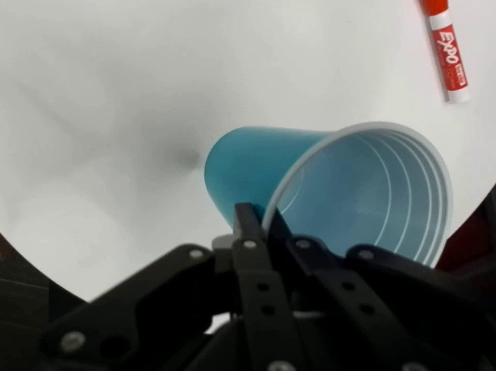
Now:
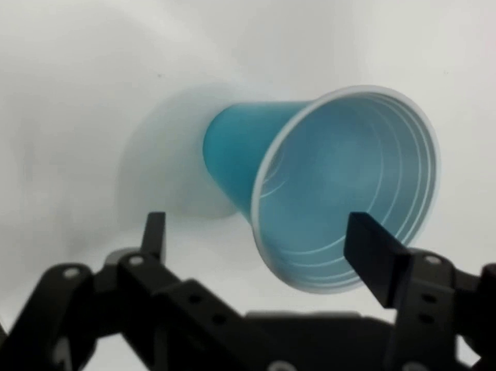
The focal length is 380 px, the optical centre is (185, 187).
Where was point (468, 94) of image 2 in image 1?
[369, 47]
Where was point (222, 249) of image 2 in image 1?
[119, 106]
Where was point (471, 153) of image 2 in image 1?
[361, 103]
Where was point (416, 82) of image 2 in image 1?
[320, 17]
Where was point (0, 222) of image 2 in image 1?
out of view
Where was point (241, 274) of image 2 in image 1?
[130, 134]
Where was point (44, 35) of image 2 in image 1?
out of view
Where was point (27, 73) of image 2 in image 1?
out of view
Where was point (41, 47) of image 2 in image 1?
out of view
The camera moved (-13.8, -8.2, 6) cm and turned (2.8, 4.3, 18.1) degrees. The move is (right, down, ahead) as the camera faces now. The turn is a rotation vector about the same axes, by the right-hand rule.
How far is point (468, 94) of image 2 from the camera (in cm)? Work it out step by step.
Same point in image 1: (369, 47)
Lens distortion: small
Corrected for the turn = (369, 47) rotated by (-2.8, -4.3, -18.1) degrees = (286, 28)
Shift in x = 286 - 468 = -182 px
Pixels from centre = 286 - 185 = 101 px
Depth = (focal length · move right - pixels from centre · move ahead) / shift = (380 · (-13.8) - 101 · 6) / (-182) = (-5244 - 606) / (-182) = -5850 / (-182) = 32.1 cm
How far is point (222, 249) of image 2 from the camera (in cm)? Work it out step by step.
Same point in image 1: (119, 106)
Lens distortion: small
Corrected for the turn = (119, 106) rotated by (-2.8, -4.3, -18.1) degrees = (71, 153)
Shift in x = 71 - 222 = -151 px
Pixels from centre = 71 - 185 = -114 px
Depth = (focal length · move right - pixels from centre · move ahead) / shift = (380 · (-13.8) - (-114) · 6) / (-151) = (-5244 - (-684)) / (-151) = -4560 / (-151) = 30.2 cm
